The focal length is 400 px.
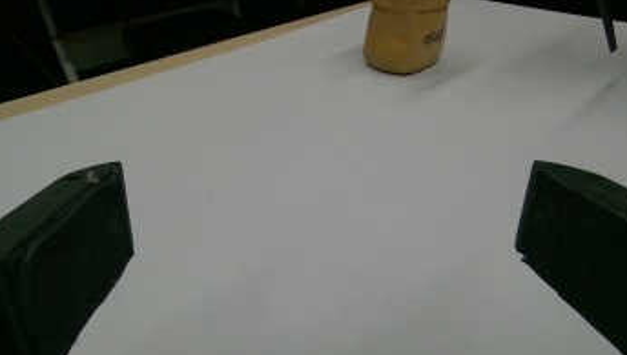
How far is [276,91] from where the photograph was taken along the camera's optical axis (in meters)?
0.377

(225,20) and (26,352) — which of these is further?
(225,20)

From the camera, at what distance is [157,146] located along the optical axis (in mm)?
302

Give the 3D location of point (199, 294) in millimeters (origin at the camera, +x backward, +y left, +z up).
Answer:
(-193, 56, -57)

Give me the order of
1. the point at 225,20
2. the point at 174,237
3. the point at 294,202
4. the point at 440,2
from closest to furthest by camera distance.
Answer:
the point at 174,237
the point at 294,202
the point at 440,2
the point at 225,20

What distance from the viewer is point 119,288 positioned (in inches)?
7.67

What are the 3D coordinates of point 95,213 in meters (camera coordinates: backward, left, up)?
(-0.073, 0.042, -0.007)

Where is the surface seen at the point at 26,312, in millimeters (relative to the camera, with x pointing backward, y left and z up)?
(-56, 42, -20)

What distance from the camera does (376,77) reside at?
15.60 inches

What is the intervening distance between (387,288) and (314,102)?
0.205 meters

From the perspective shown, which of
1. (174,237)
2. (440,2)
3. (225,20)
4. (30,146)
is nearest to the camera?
(174,237)

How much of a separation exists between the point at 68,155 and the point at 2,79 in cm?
174.1

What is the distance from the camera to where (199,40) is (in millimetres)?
1178

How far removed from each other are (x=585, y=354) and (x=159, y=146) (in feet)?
0.937

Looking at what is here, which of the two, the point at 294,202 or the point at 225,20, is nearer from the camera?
the point at 294,202

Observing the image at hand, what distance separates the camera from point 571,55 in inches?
17.00

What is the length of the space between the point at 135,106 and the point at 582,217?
36.3 cm

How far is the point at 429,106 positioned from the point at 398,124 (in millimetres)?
43

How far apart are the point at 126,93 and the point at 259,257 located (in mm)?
266

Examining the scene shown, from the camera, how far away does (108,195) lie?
78 millimetres

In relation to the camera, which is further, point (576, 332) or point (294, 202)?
point (294, 202)

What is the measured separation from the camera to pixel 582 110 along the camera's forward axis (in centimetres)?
33.4

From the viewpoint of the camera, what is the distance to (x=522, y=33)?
1.614 feet
